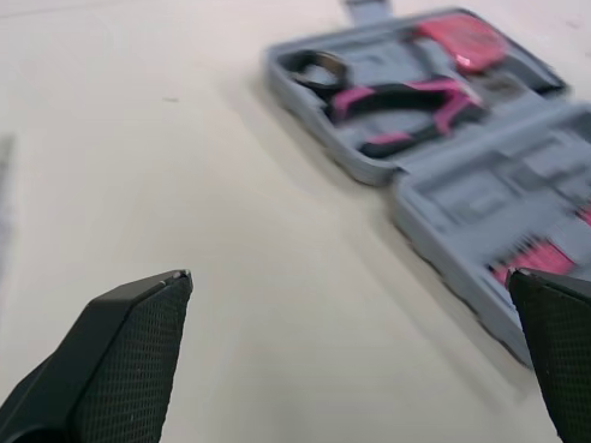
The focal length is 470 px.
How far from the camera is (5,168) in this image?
24.2 cm

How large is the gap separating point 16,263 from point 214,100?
0.142 meters

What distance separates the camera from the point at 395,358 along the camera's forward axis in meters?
0.193

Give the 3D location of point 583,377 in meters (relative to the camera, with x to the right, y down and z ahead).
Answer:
(0.046, 0.025, 0.073)

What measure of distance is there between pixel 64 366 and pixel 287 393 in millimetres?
129

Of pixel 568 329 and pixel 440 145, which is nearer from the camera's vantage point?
pixel 568 329

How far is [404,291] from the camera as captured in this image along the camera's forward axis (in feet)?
0.709

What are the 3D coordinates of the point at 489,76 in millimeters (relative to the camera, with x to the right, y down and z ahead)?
(140, -105, 342)

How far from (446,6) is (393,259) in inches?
11.83

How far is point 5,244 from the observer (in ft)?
0.697

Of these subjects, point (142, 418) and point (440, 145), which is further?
point (440, 145)

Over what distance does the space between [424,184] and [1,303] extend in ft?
0.653

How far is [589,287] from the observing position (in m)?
0.079

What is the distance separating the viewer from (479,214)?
24.5cm

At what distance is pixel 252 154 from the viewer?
264 millimetres

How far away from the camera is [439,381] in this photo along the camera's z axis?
18.8cm

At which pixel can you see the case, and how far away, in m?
[460,159], 0.264 m

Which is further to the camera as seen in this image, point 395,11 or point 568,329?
point 395,11
